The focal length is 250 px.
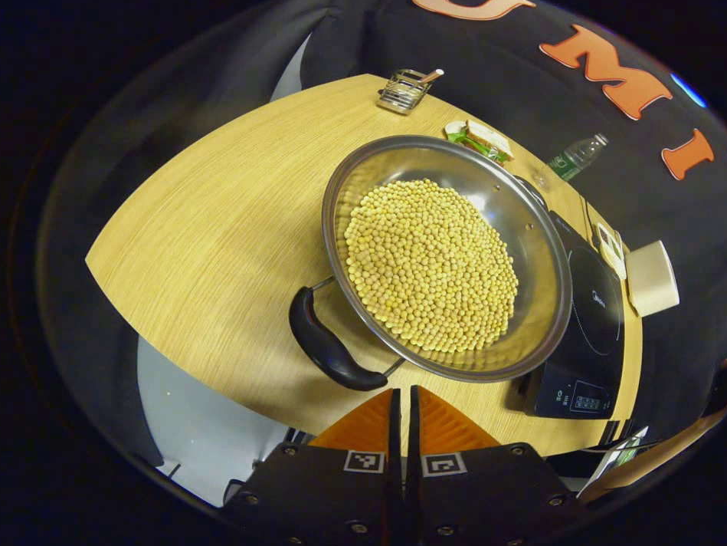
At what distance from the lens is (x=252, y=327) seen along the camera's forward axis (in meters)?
0.176

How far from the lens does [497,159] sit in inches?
13.06

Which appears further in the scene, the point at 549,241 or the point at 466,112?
the point at 466,112

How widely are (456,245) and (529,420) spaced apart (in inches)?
10.07

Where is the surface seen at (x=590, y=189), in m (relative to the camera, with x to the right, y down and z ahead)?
(0.686, -0.309, 0.472)

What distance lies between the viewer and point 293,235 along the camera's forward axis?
0.220 m

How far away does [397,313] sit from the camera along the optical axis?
0.201 metres

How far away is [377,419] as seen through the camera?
0.097m

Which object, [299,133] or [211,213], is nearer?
[211,213]

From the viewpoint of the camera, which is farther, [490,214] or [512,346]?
[490,214]

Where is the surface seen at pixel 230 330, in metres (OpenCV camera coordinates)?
(-0.108, 0.050, 0.170)

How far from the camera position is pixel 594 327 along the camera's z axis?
0.699ft

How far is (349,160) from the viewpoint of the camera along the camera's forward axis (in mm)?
180

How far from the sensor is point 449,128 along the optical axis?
38.0 cm

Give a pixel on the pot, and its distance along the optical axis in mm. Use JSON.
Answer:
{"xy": [448, 253], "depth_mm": 237}

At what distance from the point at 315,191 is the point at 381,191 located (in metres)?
0.071

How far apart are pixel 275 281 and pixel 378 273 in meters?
0.090

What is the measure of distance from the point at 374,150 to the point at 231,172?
165 millimetres
